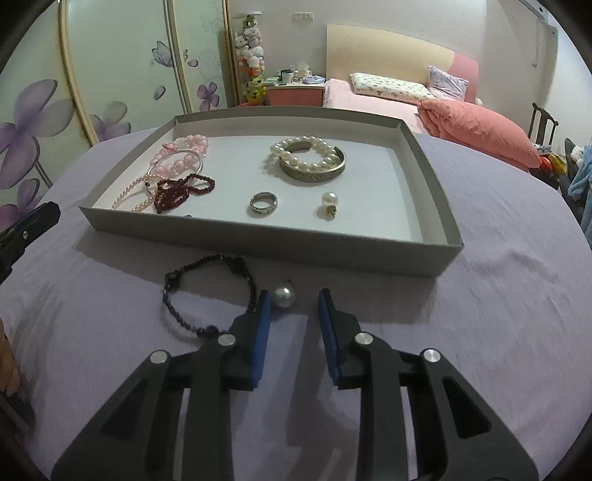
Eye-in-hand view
<question>How much is the width of the large pearl at [284, 296]?</question>
<answer>0.014 metres</answer>
<question>If I'm looking through this camera, how far away is the large pearl at [284, 296]?
1. 0.123 metres
2. 0.174 metres</question>
<answer>1</answer>
<question>Tell me how far it is between the tray at [393, 222] and the round white pearl at [329, 199].
1. 0.228 metres
2. 0.054 metres
3. 0.110 metres
4. 0.470 metres</question>
<answer>2</answer>
